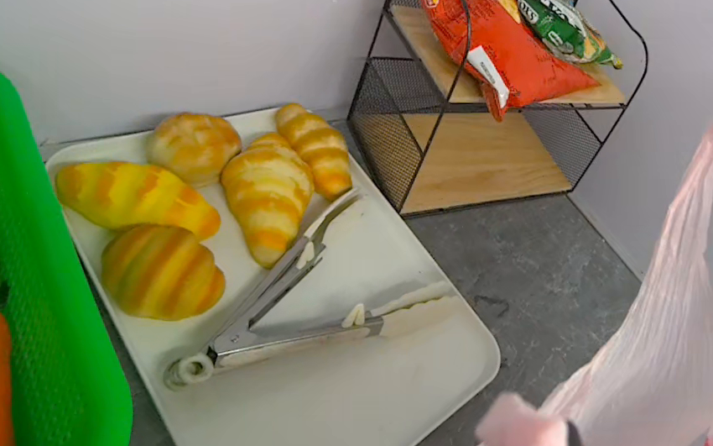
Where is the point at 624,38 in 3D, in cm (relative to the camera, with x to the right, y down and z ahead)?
(36.6, -23.7, 69.8)

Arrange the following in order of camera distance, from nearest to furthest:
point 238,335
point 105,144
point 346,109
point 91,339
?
point 91,339 → point 238,335 → point 105,144 → point 346,109

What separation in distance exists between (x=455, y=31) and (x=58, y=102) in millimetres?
367

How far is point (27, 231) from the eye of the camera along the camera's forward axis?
1.521 feet

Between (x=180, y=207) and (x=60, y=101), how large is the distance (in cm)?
15.4

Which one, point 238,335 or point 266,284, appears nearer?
point 238,335

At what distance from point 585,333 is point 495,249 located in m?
0.139

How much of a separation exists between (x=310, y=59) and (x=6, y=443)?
42.7 cm

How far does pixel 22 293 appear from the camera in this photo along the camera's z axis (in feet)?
1.549

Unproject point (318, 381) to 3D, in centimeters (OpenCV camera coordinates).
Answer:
(-2.3, 12.0, 52.0)

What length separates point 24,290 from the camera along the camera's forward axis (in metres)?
0.469

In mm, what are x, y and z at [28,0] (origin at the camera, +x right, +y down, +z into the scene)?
(-252, -173, 532)

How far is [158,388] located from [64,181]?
188mm

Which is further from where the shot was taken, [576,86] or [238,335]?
[576,86]

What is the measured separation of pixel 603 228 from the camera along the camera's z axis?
2.605 feet

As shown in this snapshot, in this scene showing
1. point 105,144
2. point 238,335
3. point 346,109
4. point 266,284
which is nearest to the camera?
point 238,335

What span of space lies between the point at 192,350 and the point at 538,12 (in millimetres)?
472

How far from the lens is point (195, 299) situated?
20.40 inches

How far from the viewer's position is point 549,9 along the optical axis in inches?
24.31

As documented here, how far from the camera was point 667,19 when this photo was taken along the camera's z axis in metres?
0.649

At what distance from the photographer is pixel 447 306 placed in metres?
0.577

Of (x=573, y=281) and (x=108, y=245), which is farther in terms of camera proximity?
(x=573, y=281)

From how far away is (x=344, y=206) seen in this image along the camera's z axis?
1.982ft
